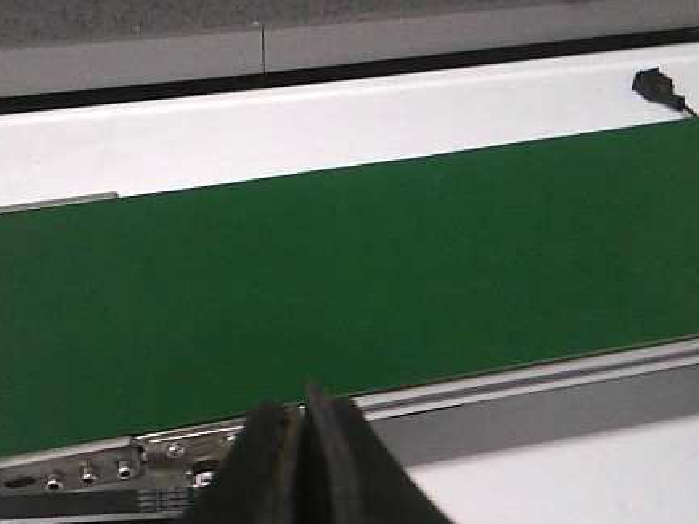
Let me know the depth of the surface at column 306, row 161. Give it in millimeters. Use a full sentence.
The distance between the lens and the surface at column 306, row 161 is 556 millimeters.
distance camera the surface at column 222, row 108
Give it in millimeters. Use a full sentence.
The distance between the lens and the surface at column 222, row 108 is 594 millimeters.
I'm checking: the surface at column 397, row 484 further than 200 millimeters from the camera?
Nope.
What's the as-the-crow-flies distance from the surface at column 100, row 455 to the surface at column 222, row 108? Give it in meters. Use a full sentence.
The distance from the surface at column 100, row 455 to the surface at column 222, row 108 is 0.338 meters.
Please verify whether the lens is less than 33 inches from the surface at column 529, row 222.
Yep.
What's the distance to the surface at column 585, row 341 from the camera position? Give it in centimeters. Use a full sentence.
The depth of the surface at column 585, row 341 is 36.8 centimeters.
